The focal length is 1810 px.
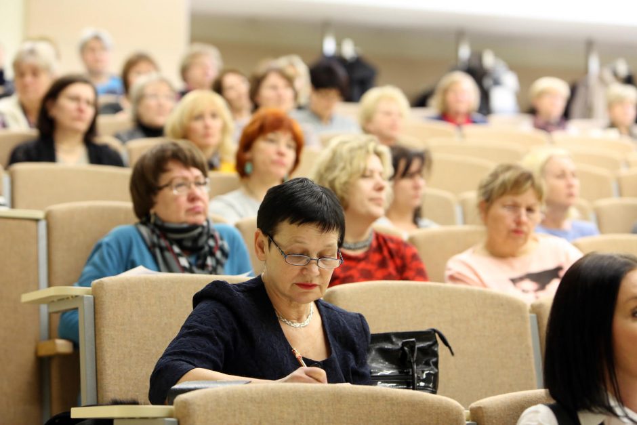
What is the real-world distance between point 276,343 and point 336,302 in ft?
2.40

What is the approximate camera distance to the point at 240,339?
363 cm

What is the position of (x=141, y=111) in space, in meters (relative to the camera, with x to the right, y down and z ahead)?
(-0.89, -0.51, 9.11)

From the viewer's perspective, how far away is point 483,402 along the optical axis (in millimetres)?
3319

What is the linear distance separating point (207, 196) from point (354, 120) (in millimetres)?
6189

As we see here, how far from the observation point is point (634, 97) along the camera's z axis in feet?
45.0

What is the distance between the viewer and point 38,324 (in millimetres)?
5294

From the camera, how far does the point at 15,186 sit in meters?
6.44

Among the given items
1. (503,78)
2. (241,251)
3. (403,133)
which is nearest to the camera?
(241,251)

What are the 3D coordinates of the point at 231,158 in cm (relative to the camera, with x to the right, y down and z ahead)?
(-40, -24, 828)

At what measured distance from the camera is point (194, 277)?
4387 millimetres

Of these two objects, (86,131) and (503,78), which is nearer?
(86,131)

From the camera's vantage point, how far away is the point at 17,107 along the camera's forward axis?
9.34 metres

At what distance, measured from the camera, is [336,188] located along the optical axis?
5.97 meters

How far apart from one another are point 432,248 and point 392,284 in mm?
1857

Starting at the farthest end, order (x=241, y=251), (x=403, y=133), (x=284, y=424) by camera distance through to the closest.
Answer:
(x=403, y=133) → (x=241, y=251) → (x=284, y=424)

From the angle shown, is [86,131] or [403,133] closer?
[86,131]

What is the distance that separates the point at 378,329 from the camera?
4463 millimetres

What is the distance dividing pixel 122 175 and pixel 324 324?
300cm

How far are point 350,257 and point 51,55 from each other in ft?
14.2

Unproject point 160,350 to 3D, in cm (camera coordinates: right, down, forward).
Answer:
(-37, 32, 424)

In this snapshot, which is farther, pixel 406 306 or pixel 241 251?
pixel 241 251

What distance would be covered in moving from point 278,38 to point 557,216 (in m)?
14.9
